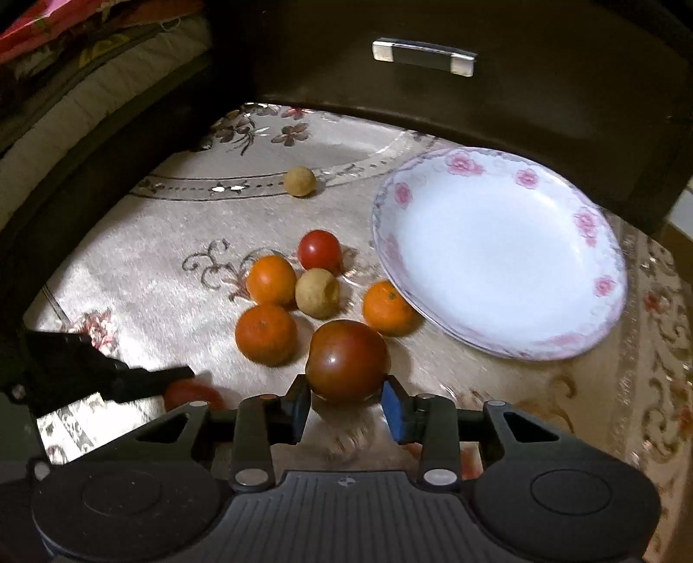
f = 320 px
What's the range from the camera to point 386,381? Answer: About 12.7 cm
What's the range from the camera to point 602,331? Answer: About 13.9 cm
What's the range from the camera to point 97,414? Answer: About 16.5 cm
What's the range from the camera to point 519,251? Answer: About 20.4 cm
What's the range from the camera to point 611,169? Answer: About 20.0 cm
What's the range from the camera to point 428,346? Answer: About 18.4 cm
